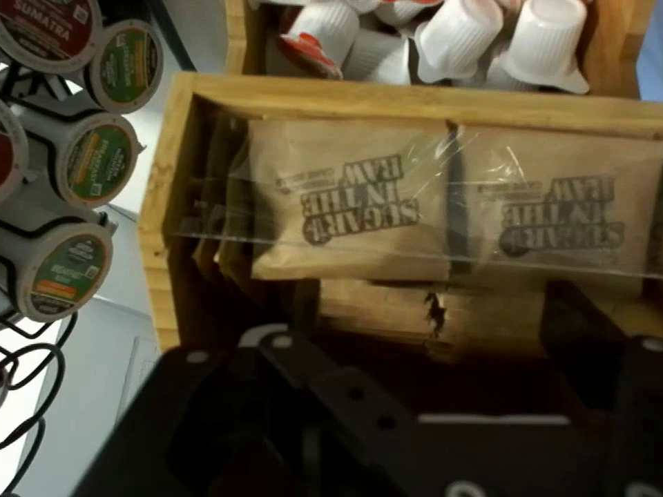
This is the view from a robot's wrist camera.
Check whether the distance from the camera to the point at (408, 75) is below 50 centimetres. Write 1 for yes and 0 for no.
1
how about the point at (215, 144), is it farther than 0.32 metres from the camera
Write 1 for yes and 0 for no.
0
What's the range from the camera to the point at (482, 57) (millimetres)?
238 millimetres
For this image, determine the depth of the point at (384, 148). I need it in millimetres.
154 millimetres
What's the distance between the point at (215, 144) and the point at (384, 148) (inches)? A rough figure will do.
2 inches
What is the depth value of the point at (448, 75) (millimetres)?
239 millimetres
